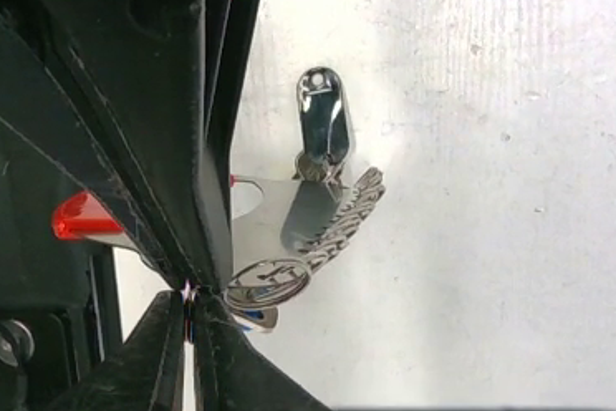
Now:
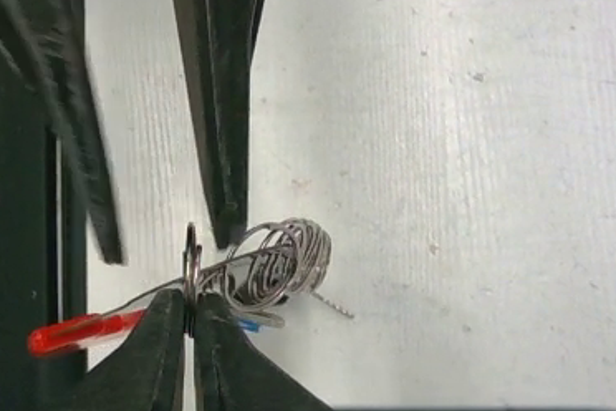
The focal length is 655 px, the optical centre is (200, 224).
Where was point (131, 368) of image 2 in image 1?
on the gripper
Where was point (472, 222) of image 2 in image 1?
[523, 16]
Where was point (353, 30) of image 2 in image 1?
out of view
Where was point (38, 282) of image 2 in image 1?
hidden
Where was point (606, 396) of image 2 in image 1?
out of view
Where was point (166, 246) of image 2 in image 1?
hidden
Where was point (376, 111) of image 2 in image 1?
out of view
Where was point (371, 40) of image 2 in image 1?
out of view
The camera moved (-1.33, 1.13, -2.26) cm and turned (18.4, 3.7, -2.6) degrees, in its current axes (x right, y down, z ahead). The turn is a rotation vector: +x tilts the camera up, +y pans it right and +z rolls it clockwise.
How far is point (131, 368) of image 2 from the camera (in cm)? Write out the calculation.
Same point in image 1: it moves with the camera, so can't triangulate
Depth by eye ~ 9.8 cm
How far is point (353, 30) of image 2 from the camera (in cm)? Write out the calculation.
Same point in image 1: out of view, so can't triangulate
Depth by eye ~ 36.0 cm
